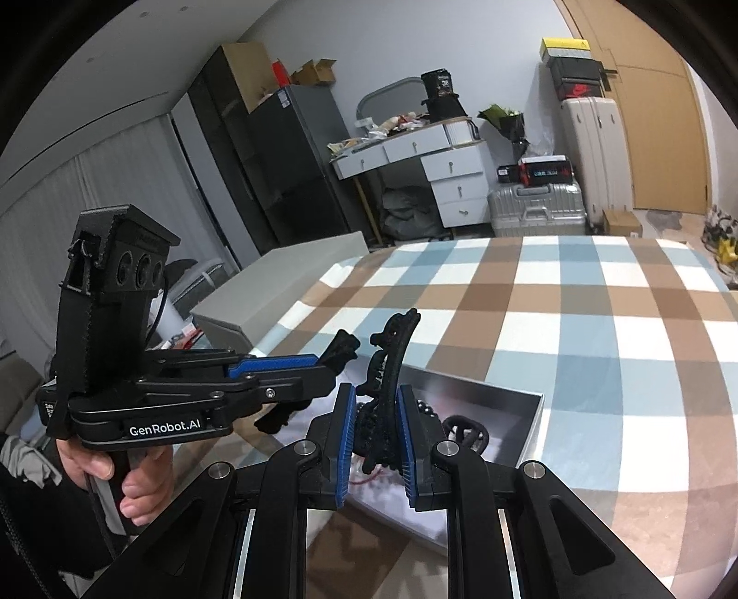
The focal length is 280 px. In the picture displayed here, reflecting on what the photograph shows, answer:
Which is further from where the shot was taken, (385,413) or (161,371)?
(161,371)

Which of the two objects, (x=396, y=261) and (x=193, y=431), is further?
(x=396, y=261)

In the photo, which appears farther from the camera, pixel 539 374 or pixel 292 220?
pixel 292 220

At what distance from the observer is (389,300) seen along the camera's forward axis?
419 millimetres

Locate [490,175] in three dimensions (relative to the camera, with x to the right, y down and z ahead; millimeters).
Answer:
(645, -816, 1379)

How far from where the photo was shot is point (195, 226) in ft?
9.39

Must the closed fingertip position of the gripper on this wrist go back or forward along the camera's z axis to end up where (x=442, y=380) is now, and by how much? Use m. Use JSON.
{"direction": "forward", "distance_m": 0.051}

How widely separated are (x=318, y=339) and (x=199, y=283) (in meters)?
1.50

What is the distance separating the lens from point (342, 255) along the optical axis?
1.969 feet

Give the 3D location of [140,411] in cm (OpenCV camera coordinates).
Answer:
(-9.3, 3.7, 7.9)

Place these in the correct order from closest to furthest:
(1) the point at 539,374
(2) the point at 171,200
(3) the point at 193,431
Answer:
(3) the point at 193,431
(1) the point at 539,374
(2) the point at 171,200

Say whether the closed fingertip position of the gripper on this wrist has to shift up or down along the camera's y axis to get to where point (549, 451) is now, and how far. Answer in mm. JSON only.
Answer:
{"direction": "down", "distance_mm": 57}

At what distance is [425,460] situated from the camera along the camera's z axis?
0.244 ft

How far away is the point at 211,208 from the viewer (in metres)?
2.69

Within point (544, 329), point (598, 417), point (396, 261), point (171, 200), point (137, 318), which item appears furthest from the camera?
point (171, 200)

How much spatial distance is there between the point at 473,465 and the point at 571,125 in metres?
1.62

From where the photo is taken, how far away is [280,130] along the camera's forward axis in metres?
1.65

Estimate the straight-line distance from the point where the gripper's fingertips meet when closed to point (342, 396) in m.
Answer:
0.03

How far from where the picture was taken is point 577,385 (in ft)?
0.62

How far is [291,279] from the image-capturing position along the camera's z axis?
0.52 meters

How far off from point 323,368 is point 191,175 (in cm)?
350.5

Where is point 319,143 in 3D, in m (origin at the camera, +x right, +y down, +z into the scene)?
(-0.404, -1.242, 1.700)

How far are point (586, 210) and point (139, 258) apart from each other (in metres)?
1.65

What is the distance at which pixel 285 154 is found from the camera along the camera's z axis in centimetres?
177.9

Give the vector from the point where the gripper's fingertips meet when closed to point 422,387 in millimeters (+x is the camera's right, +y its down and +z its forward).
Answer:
(32, 13, 69)

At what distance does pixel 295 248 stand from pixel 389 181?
5.260 ft

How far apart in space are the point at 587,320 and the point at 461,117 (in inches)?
59.00
